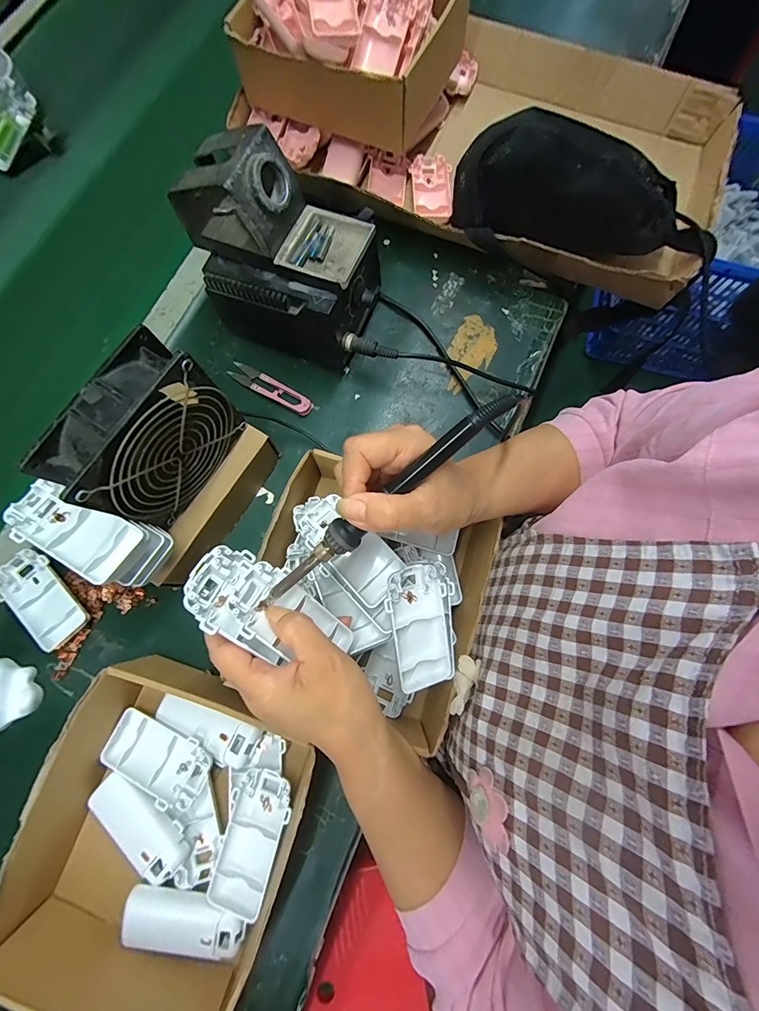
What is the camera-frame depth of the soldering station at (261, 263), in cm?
37.8
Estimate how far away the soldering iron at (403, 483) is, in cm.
25.1
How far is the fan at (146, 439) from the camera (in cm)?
29.9
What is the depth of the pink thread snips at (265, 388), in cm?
42.9
